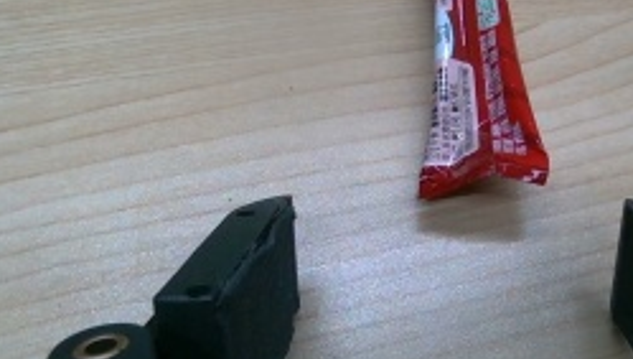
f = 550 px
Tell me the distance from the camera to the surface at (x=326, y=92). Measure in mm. Approximately 139 mm
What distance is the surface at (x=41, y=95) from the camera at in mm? Approximately 145 mm
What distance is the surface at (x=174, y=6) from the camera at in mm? Approximately 160 mm
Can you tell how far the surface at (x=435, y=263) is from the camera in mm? Approximately 112 mm
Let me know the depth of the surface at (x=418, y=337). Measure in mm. Approximately 104 mm
